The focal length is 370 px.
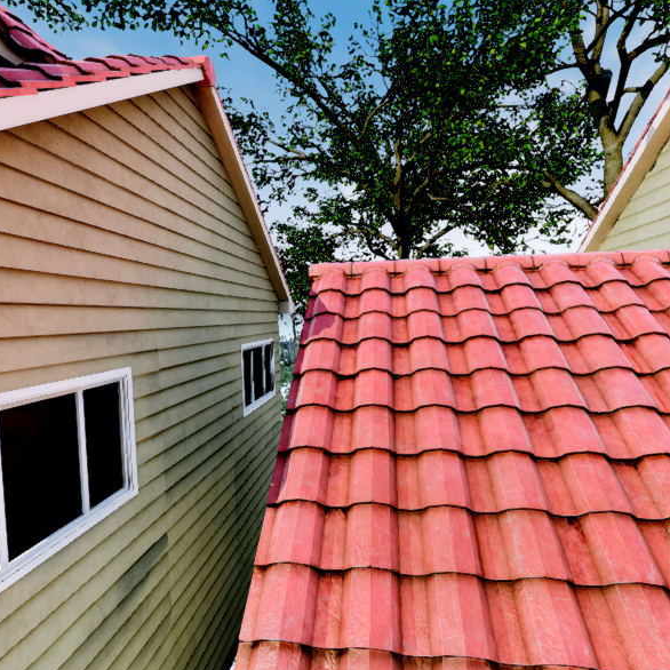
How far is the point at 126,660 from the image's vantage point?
151 inches

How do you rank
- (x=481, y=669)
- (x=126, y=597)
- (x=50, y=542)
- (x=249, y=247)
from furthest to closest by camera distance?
1. (x=249, y=247)
2. (x=126, y=597)
3. (x=50, y=542)
4. (x=481, y=669)

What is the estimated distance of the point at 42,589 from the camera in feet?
9.71

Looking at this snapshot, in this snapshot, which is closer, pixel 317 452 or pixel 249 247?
pixel 317 452

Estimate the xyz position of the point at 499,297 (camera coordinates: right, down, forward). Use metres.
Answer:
(1.92, -0.43, 4.23)

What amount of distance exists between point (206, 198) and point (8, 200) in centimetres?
321

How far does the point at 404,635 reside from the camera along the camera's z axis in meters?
2.25

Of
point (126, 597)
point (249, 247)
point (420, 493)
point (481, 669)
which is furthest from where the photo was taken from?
point (249, 247)

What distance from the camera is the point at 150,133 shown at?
437 cm

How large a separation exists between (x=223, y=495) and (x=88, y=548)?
9.41 ft

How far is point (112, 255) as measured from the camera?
373 centimetres

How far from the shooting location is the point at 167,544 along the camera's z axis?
4.57 metres

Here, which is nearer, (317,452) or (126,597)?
(317,452)

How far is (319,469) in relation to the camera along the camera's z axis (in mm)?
2985

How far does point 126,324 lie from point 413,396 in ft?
10.1

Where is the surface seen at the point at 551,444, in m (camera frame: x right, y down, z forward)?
(1.77, 0.89, 2.95)

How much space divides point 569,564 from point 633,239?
6.22 m

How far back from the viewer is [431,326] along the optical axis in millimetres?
3904

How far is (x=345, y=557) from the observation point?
256cm

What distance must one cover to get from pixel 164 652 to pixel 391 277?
5.39 meters

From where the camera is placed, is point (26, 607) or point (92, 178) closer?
point (26, 607)

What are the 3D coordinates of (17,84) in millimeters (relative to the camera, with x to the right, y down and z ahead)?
(-2178, -1725, 2560)

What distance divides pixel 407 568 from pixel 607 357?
8.61ft
